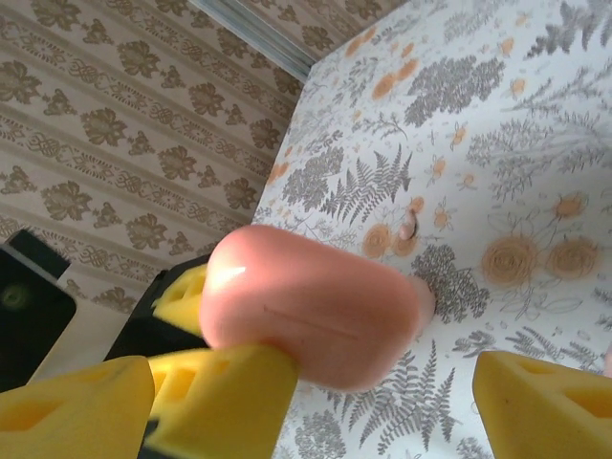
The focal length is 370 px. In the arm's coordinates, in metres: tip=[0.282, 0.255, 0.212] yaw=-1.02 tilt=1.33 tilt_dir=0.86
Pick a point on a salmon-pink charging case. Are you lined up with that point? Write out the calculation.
Salmon-pink charging case: at (335, 308)
Where the gripper would land if lowered vertically: (351, 382)
Gap right in the picture ≈ 0.013 m, ignoring height (the point only appears left of the landing spot because of the viewpoint)
Gap up in the picture ≈ 0.011 m
Picture right, in the arm's axes = (cos(yaw), sin(yaw)) = (cos(-1.02), sin(-1.02)) = (0.523, -0.852)
Picture up, in the arm's axes = (-sin(yaw), cos(yaw)) = (0.852, 0.523)
Move = gap right × picture right + gap up × picture up = 0.013 × (0.523, -0.852) + 0.011 × (0.852, 0.523) = (0.016, -0.005) m
New position = tip + move = (0.282, 0.255) + (0.016, -0.005) = (0.298, 0.250) m
Length of the move = √(0.016² + (-0.005)²) = 0.017 m
Lined up (within 0.02 m)? 0.017 < 0.02, so yes
